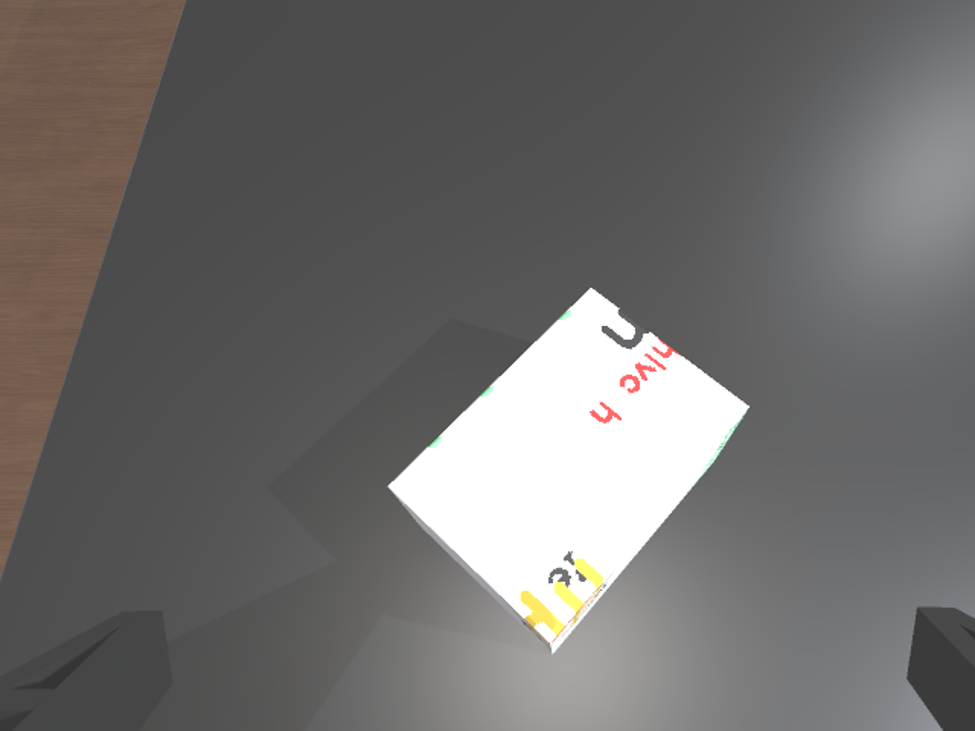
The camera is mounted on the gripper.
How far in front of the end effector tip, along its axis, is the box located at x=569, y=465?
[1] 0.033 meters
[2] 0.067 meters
[2]
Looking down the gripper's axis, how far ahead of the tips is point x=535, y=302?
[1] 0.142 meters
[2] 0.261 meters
[1]
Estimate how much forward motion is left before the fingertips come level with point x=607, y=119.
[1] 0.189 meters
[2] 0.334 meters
[1]
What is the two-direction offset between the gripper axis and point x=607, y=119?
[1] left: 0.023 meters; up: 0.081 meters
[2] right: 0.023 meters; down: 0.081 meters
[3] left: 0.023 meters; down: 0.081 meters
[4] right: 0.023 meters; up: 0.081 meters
[4]
